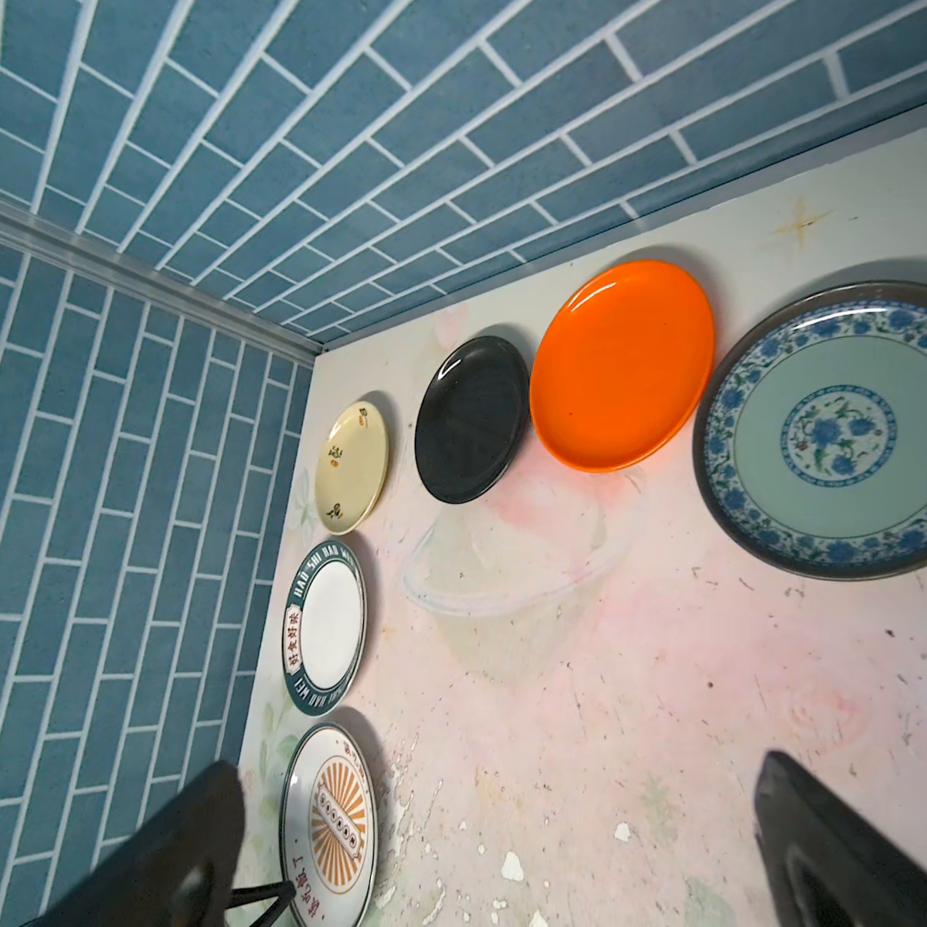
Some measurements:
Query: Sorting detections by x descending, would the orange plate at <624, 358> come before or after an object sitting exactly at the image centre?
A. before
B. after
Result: A
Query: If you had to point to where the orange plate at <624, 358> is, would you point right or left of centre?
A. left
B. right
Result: B
